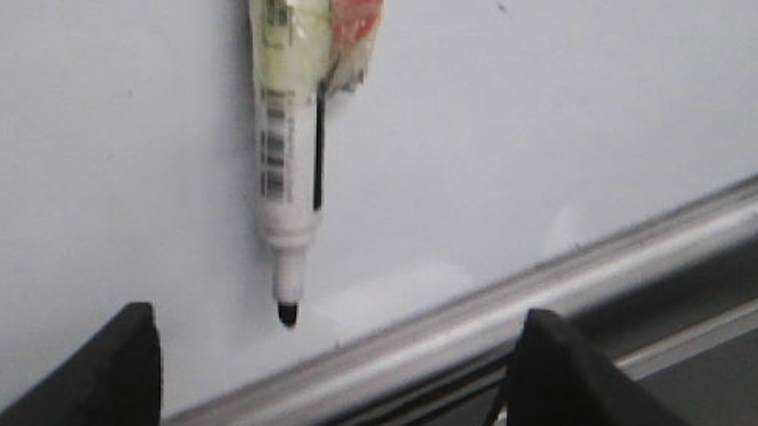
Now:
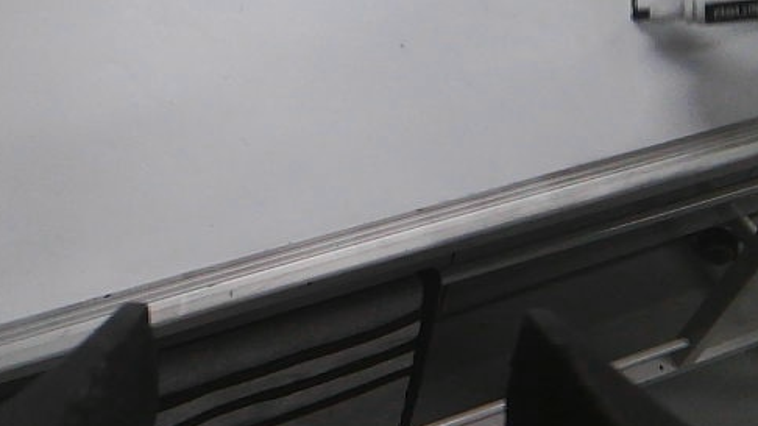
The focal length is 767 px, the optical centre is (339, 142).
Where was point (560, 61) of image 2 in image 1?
out of view
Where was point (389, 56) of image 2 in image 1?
[481, 38]
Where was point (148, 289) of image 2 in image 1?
out of view
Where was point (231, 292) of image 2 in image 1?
out of view
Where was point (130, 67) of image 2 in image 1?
[22, 118]
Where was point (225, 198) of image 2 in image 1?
[224, 300]
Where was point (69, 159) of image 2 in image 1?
out of view
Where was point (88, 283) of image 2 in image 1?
out of view
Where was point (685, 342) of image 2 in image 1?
out of view
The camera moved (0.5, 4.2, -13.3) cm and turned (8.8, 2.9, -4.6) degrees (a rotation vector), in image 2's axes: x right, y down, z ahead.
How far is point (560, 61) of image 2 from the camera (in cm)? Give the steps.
In image 1: out of view, so can't triangulate
Depth ≈ 34.5 cm
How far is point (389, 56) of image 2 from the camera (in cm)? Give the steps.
In image 1: (481, 38)
Lens distortion: small
With the camera's turn undone = (481, 38) rotated by (-8.8, -2.9, 4.6) degrees = (443, 167)
Shift in y = 167 - 56 = 111 px
Pixels from centre = 167 - 142 = 25 px
Depth = (focal length * move down - pixels from centre * move ahead) / shift = (767 * 4.2 - 25 * (-13.3)) / 111 = (3221.4 - (-332.5)) / 111 = 3553.9 / 111 = 32.0 cm
